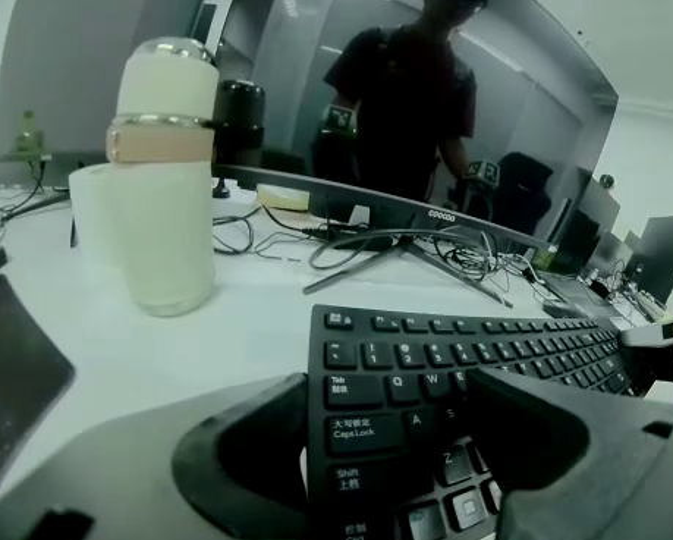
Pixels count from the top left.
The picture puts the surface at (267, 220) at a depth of 16.0 in.
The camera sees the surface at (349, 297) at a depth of 10.3 in.
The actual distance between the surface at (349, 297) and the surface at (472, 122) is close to 10.7 in.
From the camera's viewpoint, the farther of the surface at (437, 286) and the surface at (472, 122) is the surface at (437, 286).
